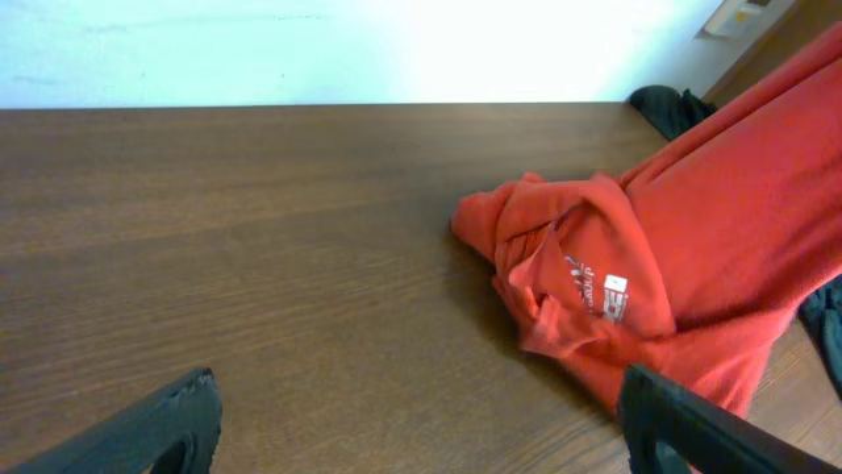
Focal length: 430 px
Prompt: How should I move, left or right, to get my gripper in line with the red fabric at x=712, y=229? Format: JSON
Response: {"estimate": "right"}

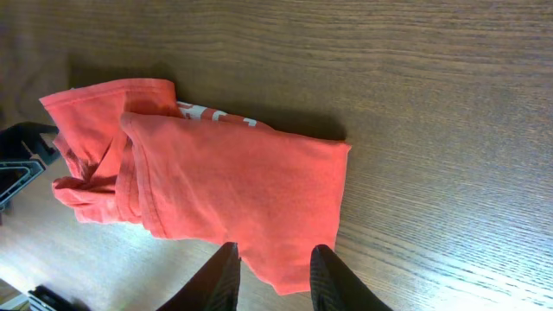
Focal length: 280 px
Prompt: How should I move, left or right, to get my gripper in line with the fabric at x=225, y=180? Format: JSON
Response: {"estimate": "left"}

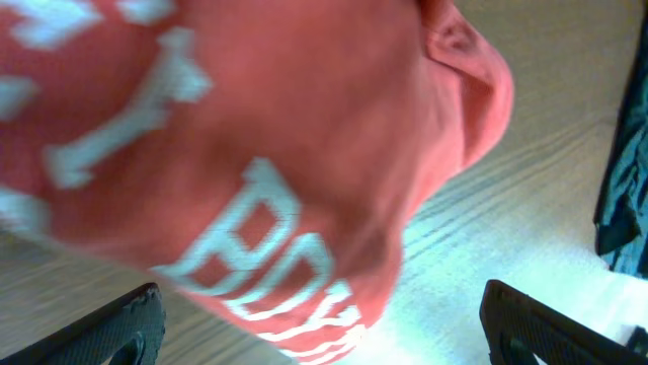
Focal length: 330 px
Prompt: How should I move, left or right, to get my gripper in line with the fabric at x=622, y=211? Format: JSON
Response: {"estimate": "right"}

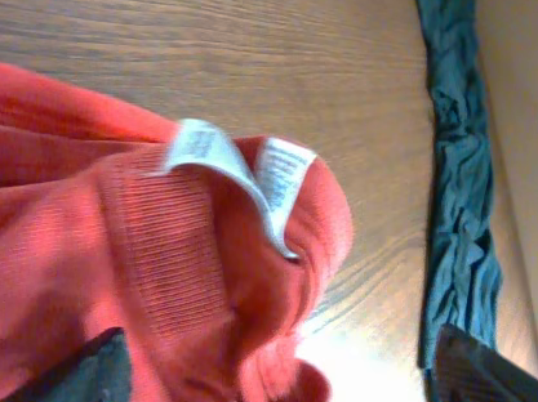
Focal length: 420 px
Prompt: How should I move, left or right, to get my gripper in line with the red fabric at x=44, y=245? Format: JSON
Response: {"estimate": "left"}

